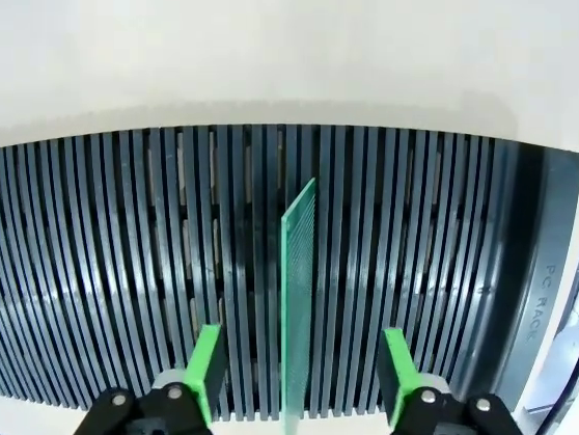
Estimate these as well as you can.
Query: Work out how far the surface at (x=270, y=1) is from the camera's viewpoint.
Result: 0.169 metres
Query: How far is the surface at (x=30, y=402) from me, looking through this camera?
Result: 0.221 metres
Query: Please tell me the depth of the surface at (x=479, y=53) as seen from the camera.
Result: 0.181 metres
Query: What's the camera depth reading for the surface at (x=7, y=428)?
Result: 0.232 metres
Query: The surface at (x=45, y=317) — depth?
Result: 0.186 metres
